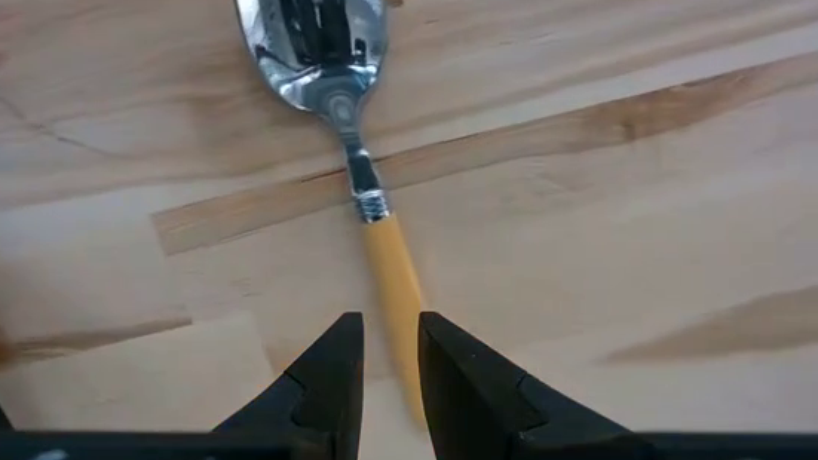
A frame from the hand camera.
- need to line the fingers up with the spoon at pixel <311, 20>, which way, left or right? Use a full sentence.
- The spoon at pixel <311, 20> is positioned to the gripper's left.
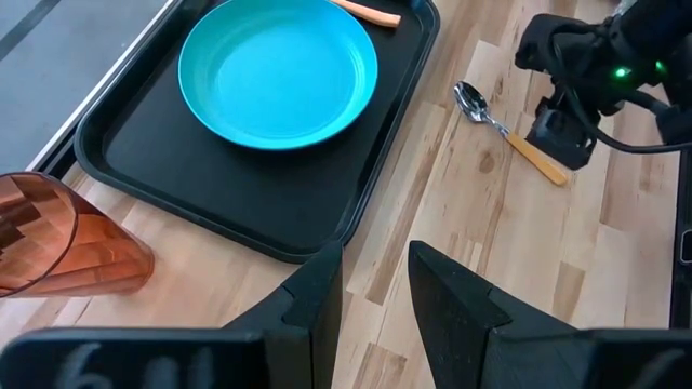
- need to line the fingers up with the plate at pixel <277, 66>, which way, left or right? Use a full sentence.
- The plate at pixel <277, 66> is positioned to the gripper's left.
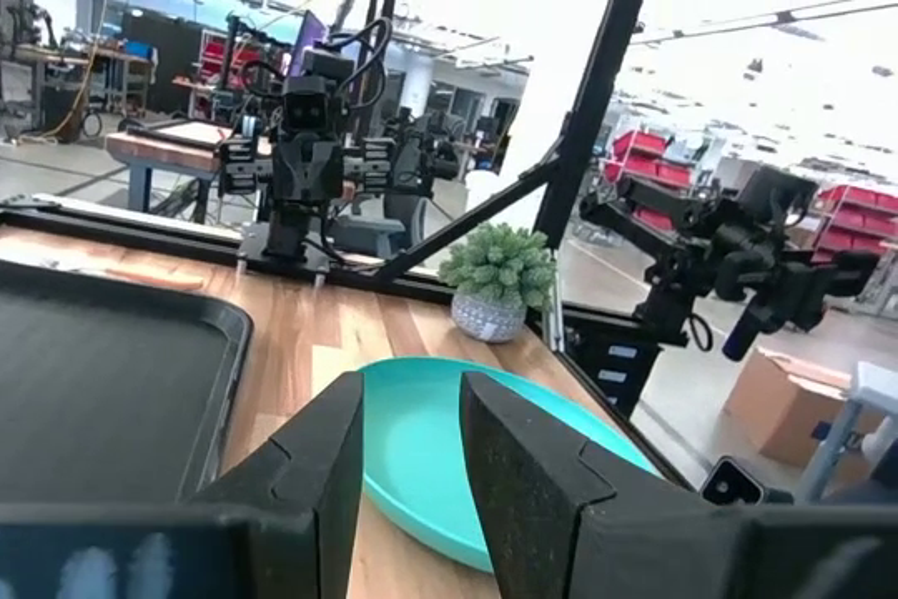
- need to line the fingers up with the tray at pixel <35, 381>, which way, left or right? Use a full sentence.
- The tray at pixel <35, 381> is positioned to the gripper's left.
